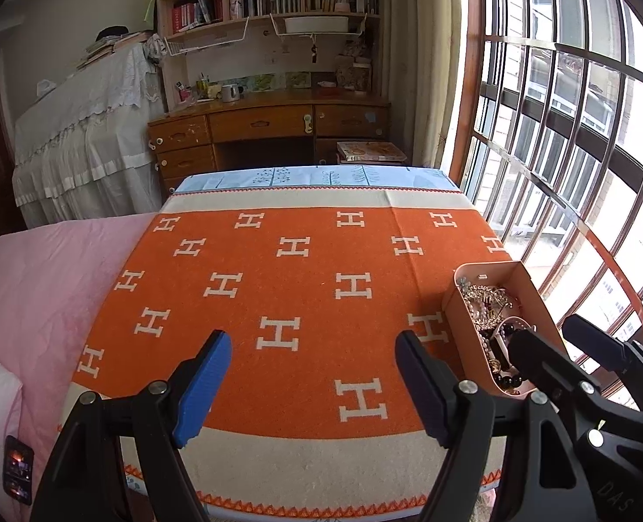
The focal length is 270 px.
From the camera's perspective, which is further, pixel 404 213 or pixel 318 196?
pixel 318 196

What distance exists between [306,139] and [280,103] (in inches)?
8.88

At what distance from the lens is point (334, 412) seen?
227mm

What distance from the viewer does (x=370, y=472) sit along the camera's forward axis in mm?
181

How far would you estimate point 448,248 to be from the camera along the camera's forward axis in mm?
397

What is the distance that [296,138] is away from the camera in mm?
1182

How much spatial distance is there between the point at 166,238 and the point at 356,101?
3.256 feet

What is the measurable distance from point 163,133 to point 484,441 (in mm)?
1466

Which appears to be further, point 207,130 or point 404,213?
point 207,130

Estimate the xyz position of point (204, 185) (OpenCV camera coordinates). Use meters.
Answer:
(-0.271, -0.174, 0.563)

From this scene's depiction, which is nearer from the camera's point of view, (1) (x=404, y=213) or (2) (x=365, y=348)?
(2) (x=365, y=348)

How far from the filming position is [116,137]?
0.936 m

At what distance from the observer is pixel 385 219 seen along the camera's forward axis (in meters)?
0.451

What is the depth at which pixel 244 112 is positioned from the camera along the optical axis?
1.039 metres

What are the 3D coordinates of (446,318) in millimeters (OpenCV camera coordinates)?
(155, 71, 302)

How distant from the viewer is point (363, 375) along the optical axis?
255 mm

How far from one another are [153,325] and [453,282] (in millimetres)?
375

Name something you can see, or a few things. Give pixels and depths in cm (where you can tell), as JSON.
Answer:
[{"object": "wooden desk", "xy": [269, 120], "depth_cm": 107.2}, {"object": "pink bed", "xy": [51, 281]}, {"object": "phone", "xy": [17, 469]}, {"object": "box", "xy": [491, 276], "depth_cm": 31.8}]
